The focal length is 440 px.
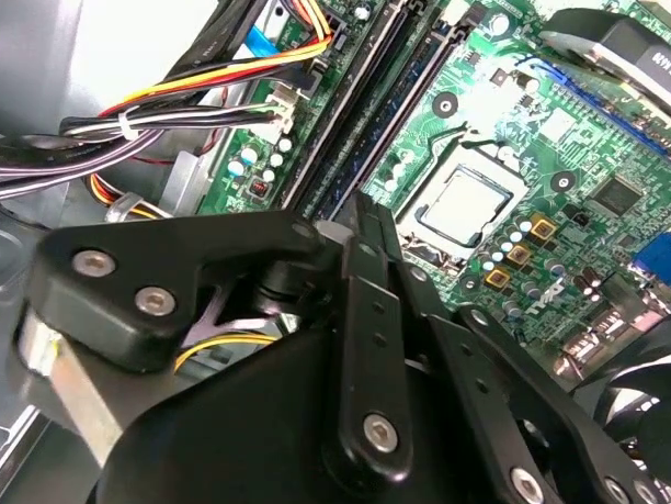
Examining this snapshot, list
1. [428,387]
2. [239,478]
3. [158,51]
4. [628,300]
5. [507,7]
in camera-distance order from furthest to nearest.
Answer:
1. [628,300]
2. [158,51]
3. [507,7]
4. [428,387]
5. [239,478]

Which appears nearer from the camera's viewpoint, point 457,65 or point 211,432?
point 211,432

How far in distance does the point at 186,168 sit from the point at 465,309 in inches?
6.50

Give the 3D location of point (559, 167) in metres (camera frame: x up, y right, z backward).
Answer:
(0.042, 0.112, -0.217)

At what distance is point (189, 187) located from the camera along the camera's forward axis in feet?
0.764

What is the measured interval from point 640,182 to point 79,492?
0.316 m

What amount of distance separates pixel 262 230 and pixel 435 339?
4.9cm

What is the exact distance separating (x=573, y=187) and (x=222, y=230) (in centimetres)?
19.5

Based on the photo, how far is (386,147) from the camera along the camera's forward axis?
0.679ft

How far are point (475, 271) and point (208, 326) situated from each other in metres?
0.185

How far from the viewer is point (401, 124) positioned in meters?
0.202

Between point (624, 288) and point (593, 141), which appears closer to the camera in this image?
point (593, 141)

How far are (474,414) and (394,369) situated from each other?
0.053 ft

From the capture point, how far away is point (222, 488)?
5.4 centimetres

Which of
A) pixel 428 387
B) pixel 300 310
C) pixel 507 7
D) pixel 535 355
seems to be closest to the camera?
pixel 428 387

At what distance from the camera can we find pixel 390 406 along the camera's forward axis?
70mm

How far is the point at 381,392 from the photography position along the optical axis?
72mm

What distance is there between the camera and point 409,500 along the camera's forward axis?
0.065m

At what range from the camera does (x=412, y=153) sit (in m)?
0.214

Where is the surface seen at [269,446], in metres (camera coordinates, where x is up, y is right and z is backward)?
(-0.028, -0.010, -0.063)

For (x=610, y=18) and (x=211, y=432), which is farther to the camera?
(x=610, y=18)

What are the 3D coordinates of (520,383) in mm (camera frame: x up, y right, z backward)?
(-32, 45, -106)

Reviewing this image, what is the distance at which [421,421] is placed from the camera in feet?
0.265
